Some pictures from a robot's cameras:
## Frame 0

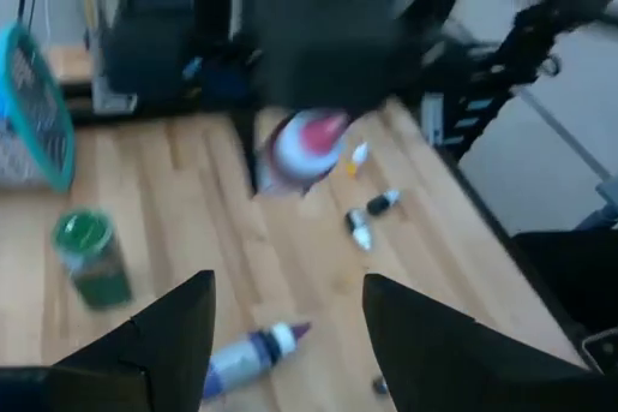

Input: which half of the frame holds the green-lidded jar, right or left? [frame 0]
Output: left
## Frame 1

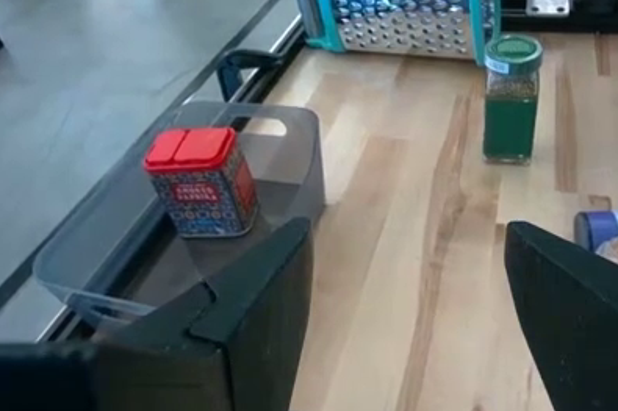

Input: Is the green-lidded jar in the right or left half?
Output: right
